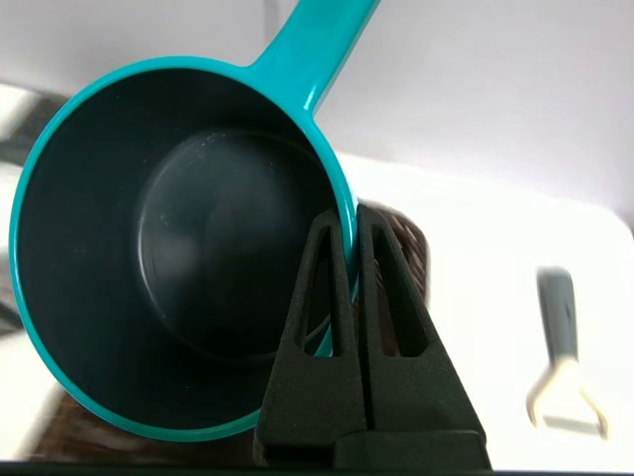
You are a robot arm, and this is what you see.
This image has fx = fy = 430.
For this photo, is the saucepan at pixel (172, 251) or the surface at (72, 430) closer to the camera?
saucepan at pixel (172, 251)

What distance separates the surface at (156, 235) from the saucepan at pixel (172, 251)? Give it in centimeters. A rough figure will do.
1

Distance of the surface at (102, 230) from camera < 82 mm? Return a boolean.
false

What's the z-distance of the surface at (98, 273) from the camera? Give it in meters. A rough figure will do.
0.19

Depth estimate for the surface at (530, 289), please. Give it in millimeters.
427

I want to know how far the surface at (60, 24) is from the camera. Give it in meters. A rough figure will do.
0.43

